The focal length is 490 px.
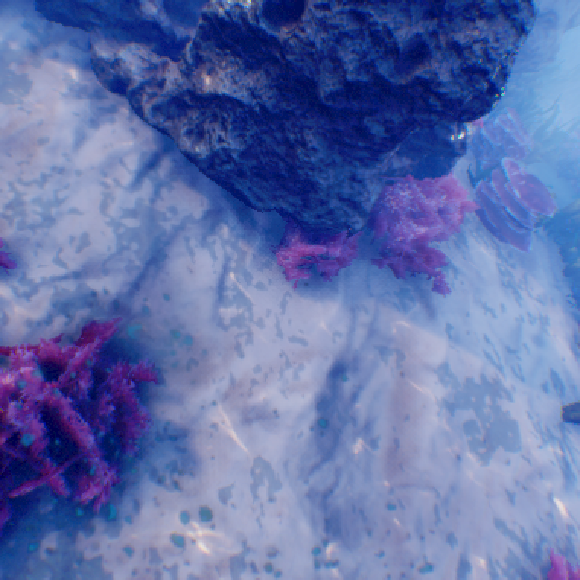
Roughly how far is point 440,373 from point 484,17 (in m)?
4.16

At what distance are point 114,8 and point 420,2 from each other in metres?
3.64

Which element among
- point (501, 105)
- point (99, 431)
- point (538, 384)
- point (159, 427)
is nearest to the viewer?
point (99, 431)

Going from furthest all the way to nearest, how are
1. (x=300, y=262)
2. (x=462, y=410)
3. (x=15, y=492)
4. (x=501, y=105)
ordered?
1. (x=501, y=105)
2. (x=462, y=410)
3. (x=300, y=262)
4. (x=15, y=492)

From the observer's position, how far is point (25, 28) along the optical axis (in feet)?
19.0

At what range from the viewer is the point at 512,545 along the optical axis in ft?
19.6

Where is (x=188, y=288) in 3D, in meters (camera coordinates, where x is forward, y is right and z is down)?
(5.40, -1.16, -0.03)

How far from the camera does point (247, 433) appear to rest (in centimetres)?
512

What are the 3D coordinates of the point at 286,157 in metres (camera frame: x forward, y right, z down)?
(5.08, -0.05, -1.41)

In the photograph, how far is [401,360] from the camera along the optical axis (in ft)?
20.7

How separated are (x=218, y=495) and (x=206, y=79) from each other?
405 cm

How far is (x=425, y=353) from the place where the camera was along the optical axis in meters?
6.54

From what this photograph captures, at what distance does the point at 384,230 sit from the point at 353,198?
0.93 m

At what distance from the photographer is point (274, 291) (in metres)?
5.90

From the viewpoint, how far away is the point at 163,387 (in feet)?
15.9

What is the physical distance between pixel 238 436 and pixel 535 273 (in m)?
6.97

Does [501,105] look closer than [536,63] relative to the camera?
No

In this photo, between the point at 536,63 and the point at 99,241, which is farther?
the point at 536,63

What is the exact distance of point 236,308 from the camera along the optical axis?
5.61m

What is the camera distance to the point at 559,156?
533 inches

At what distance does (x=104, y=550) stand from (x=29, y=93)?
494 centimetres

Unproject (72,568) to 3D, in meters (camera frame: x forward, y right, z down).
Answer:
(3.78, -1.70, 2.15)

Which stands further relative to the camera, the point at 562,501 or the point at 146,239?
the point at 562,501
